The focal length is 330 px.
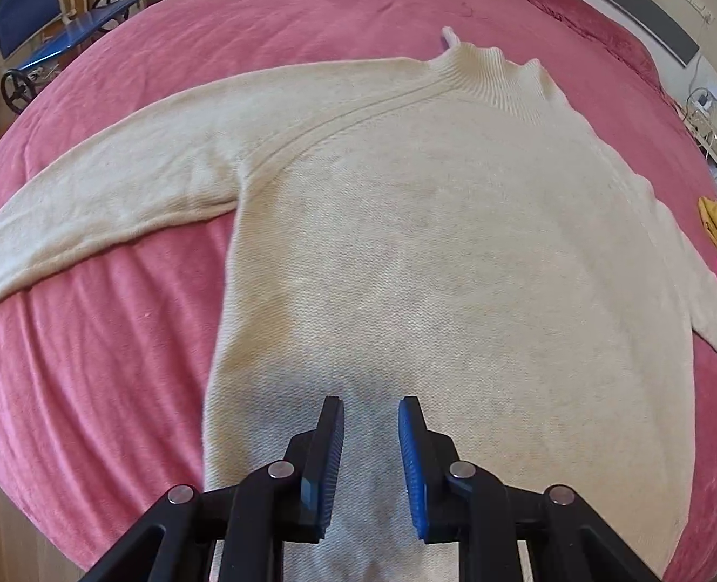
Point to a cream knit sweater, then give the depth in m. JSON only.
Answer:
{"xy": [432, 265], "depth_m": 0.187}

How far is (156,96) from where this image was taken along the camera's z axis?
22.6 cm

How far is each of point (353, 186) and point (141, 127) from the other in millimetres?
193

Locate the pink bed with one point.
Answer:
(81,372)

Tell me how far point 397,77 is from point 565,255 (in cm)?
20.3

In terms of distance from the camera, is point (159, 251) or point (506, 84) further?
point (506, 84)

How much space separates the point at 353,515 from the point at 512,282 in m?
0.160

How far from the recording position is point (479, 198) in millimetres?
209

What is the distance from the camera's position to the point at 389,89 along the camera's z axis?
9.58 inches

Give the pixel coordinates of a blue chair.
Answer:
(27,16)

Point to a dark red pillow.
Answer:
(583, 11)

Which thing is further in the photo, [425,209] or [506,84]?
[506,84]

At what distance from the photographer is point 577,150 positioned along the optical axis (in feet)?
0.828

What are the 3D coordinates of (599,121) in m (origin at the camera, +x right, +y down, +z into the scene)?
(0.333, -0.248, 0.333)

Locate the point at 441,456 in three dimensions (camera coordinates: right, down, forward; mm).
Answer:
(23, 46, 82)

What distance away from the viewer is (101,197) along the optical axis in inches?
7.08

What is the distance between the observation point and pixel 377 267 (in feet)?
0.593

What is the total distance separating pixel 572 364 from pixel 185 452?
233 mm

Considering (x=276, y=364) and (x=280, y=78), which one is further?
(x=280, y=78)

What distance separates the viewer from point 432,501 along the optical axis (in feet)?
0.217

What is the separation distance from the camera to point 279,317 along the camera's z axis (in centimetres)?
16.4
